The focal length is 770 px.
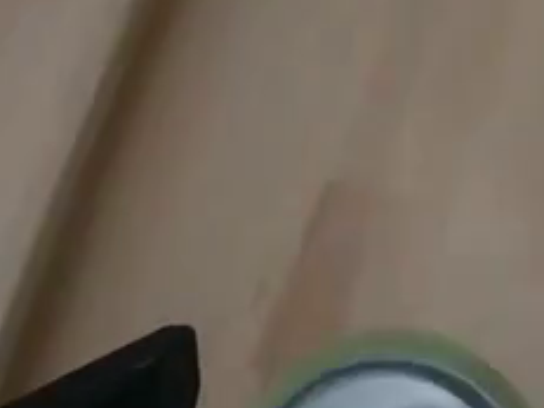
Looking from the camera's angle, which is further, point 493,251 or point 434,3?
point 434,3

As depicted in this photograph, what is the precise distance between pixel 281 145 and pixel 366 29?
0.05 meters

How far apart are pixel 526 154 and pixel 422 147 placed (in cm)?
3.7

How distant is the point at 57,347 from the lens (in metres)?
0.27

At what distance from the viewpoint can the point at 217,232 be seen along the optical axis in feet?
0.90

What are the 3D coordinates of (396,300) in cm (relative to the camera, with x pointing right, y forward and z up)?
(4.3, 25.7, -3.3)

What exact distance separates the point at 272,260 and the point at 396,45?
91mm

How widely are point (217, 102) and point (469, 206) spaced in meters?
0.10

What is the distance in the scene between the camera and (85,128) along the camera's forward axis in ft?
0.82

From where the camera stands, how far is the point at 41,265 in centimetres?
25.4

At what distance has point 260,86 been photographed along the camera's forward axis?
0.937 feet

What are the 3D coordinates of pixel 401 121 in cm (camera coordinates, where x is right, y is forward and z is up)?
(4.7, 27.3, 3.0)

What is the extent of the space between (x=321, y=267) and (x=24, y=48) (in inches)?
4.59

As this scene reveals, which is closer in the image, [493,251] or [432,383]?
[432,383]

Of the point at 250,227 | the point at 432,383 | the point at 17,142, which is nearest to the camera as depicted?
the point at 432,383

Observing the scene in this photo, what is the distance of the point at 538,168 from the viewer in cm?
26.0

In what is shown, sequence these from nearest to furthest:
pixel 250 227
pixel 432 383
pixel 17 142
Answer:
pixel 432 383, pixel 17 142, pixel 250 227

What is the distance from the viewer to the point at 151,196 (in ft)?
0.93

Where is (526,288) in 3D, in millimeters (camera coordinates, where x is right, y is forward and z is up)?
(87, 250, -29)

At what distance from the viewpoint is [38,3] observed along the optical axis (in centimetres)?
25.7

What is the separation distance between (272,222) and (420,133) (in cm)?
6.2

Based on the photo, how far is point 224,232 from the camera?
0.27 meters
